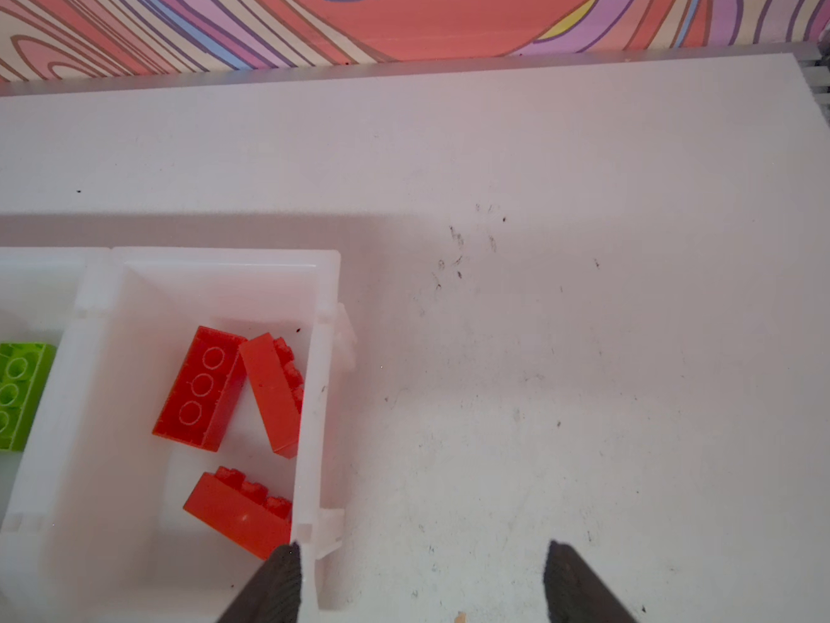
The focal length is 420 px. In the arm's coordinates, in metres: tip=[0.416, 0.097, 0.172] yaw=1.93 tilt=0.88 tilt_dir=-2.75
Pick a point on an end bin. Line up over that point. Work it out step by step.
End bin: at (222, 258)
Spot straight below the gripper: (425, 541)
Offset right in the image ≈ -0.100 m
Offset up in the image ≈ 0.126 m
Image right, in the arm's axes = (cos(yaw), sin(yaw)) = (cos(1.93), sin(1.93)) = (-0.352, 0.936)
Image up, in the arm's axes = (-sin(yaw), cos(yaw)) = (-0.936, -0.352)
Move = offset right · image right + offset up · image up = -0.100 · (-0.352, 0.936) + 0.126 · (-0.936, -0.352) = (-0.083, -0.138) m
New position = tip + move = (0.416, 0.097) + (-0.083, -0.138) = (0.333, -0.041) m
Length of the move = √((-0.083)² + (-0.138)²) = 0.161 m
Already lined up (within 0.02 m)? 0.161 ≥ 0.02, so no
